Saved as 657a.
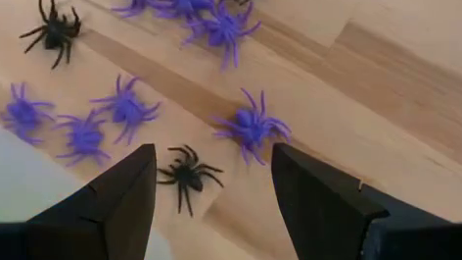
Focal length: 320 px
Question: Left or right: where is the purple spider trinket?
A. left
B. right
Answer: A

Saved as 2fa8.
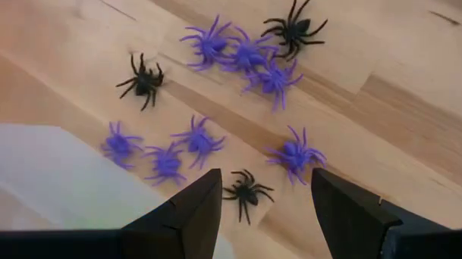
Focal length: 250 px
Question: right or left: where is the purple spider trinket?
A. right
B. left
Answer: B

